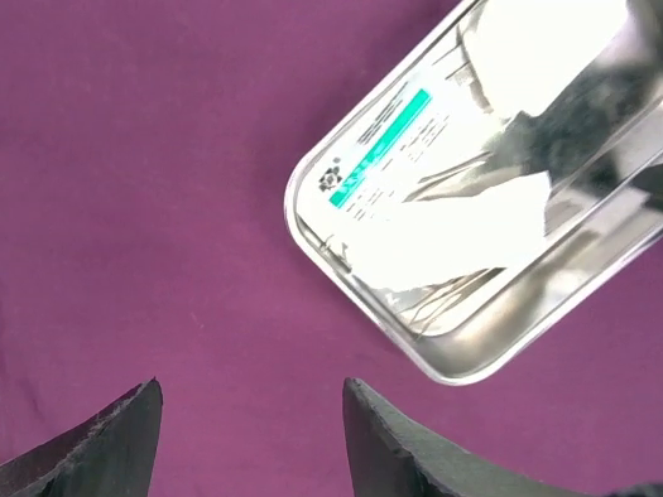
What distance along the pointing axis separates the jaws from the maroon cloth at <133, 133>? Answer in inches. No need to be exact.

7 in

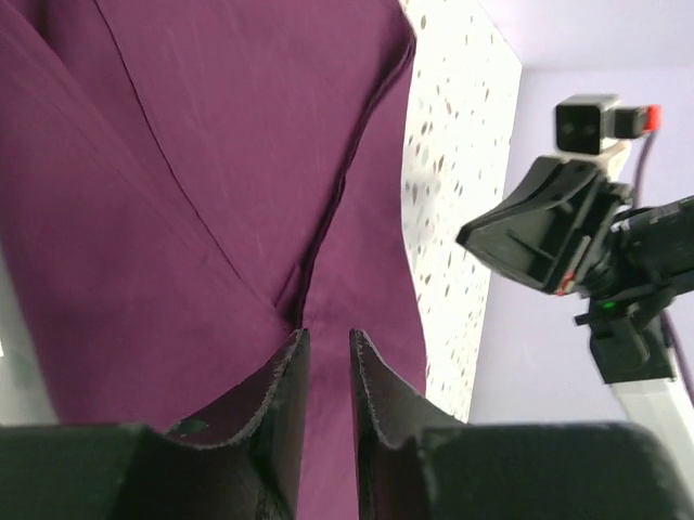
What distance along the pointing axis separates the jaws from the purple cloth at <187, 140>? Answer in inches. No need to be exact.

3 in

